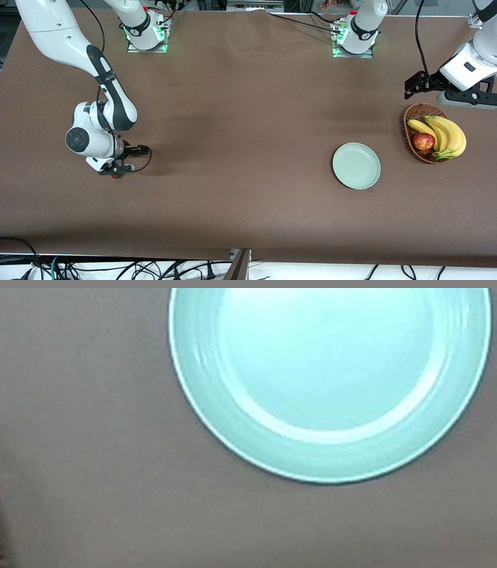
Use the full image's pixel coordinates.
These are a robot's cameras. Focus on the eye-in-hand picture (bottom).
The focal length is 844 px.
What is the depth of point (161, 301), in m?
0.538
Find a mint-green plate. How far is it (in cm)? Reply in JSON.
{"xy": [333, 321], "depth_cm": 53.2}
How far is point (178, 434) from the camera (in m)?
0.549
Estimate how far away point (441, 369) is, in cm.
52.7
